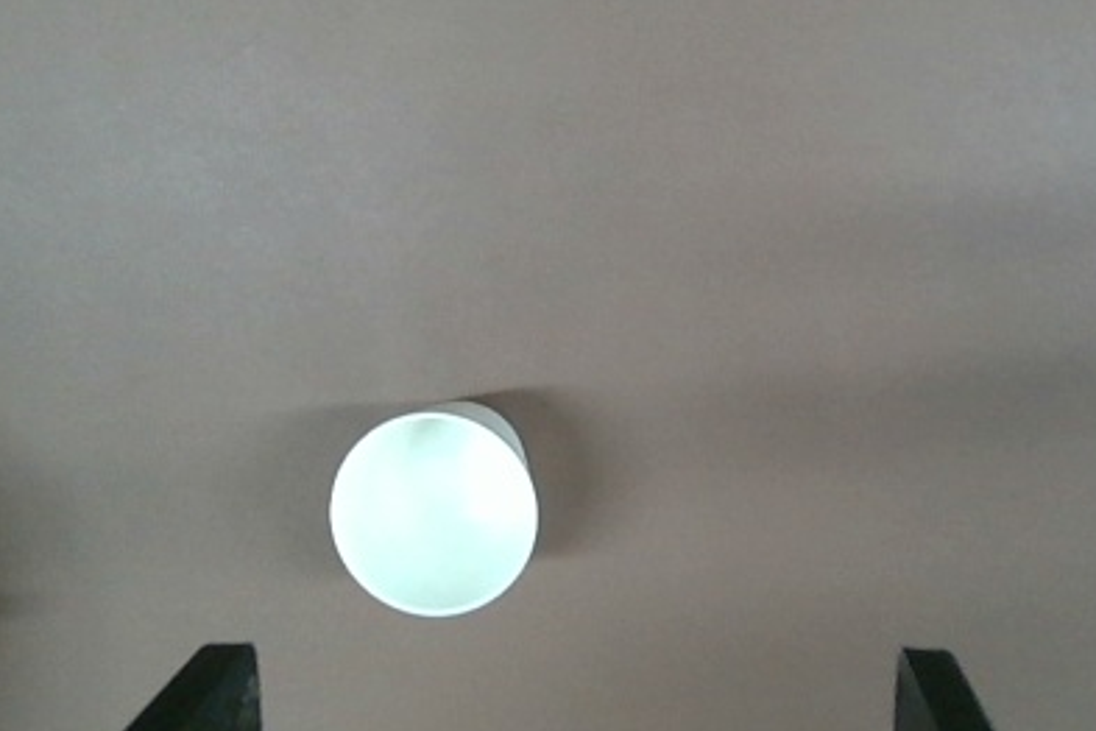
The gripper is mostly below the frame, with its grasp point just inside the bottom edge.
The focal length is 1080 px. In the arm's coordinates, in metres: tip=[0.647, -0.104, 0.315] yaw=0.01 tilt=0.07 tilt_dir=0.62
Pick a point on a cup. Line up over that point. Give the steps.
Cup: pixel (433, 509)
Going straight down, the gripper lands at: (584, 400)
Error right in the image ≈ -0.057 m
Error up in the image ≈ -0.028 m
Image right, in the arm's axes = (cos(yaw), sin(yaw)) = (cos(0.01), sin(0.01)) = (1.000, 0.010)
Image up, in the arm's axes = (-sin(yaw), cos(yaw)) = (-0.010, 1.000)
Move = error right × image right + error up × image up = -0.057 × (1.000, 0.010) + (-0.028) × (-0.010, 1.000) = (-0.057, -0.029) m
Target = tip + move = (0.647, -0.104) + (-0.057, -0.029) = (0.590, -0.133) m
Length of the move = √((-0.057)² + (-0.029)²) = 0.064 m
Already lined up (within 0.02 m)? 0.064 ≥ 0.02, so no
